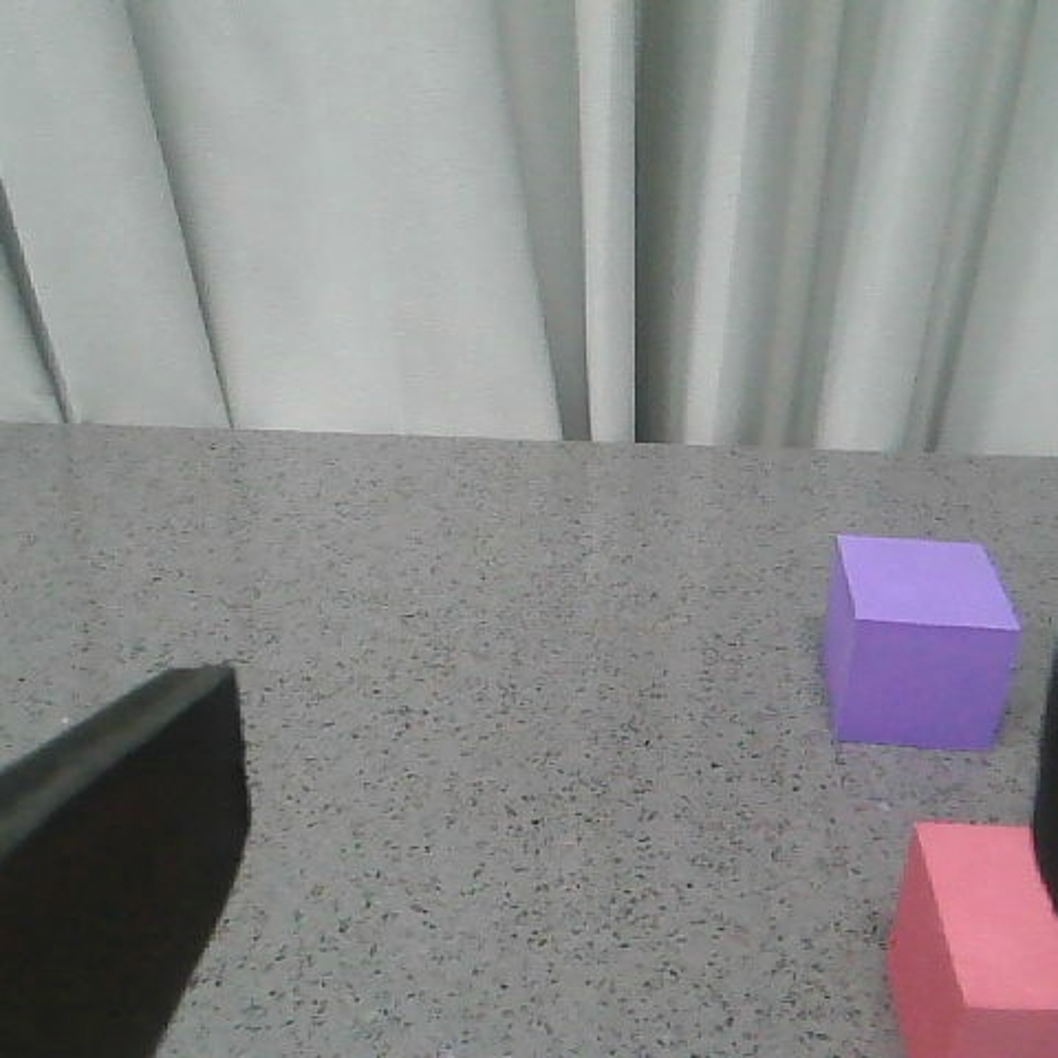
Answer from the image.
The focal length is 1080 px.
How broad is the purple cube @ (924, 642)?
Options: 7.6 centimeters | 3.7 centimeters | 2.6 centimeters | 5.3 centimeters
=> 7.6 centimeters
Is it the purple cube @ (924, 642) or the pink-red cube @ (997, 944) that's closer to the camera?
Options: the pink-red cube | the purple cube
=> the pink-red cube
